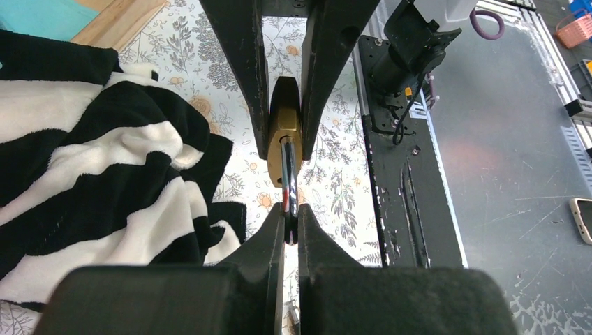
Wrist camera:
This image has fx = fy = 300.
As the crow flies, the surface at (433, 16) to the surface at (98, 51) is 371 mm.
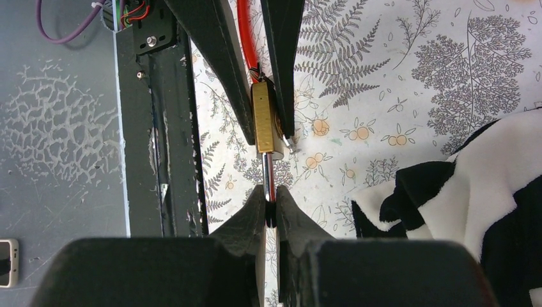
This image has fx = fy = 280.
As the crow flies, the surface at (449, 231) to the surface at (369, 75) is 164 mm.
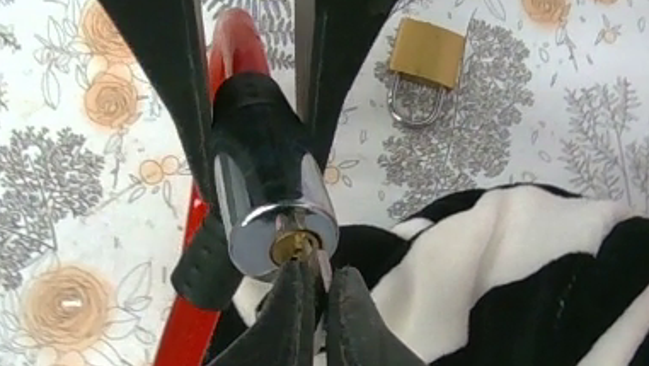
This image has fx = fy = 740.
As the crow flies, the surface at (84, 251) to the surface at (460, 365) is 188 mm.
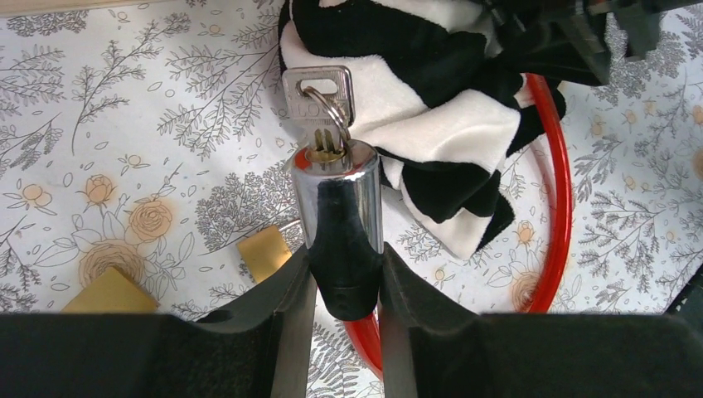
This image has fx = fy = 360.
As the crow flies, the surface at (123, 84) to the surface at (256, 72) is 94 mm.
